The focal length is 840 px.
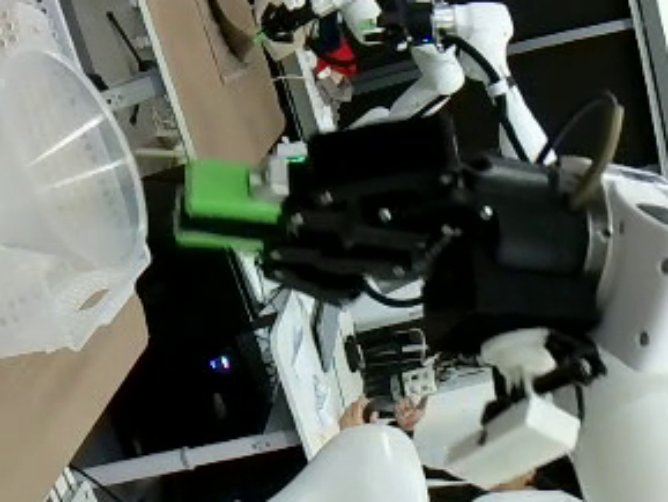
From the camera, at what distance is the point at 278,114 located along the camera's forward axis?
2619 mm

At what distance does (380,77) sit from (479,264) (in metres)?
4.232

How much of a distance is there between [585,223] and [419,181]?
0.289ft

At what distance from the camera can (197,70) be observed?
186.0 cm

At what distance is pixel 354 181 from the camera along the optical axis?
32.8cm

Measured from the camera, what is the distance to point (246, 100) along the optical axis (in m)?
2.254

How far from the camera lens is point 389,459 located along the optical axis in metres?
0.794

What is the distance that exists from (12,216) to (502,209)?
205 millimetres

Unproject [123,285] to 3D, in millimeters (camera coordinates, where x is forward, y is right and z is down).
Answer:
(698, -179, 27)

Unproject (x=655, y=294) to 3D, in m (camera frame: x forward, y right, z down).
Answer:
(0.329, 0.133, 0.016)

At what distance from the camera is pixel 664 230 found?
331 millimetres

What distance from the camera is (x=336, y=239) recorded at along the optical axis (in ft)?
1.183

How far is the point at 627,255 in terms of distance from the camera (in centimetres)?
34.9

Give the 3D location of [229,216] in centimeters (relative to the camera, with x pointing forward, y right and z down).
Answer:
(34.0, -4.2, -1.4)

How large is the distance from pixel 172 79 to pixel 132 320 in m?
0.896

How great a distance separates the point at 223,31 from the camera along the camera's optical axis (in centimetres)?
216.5
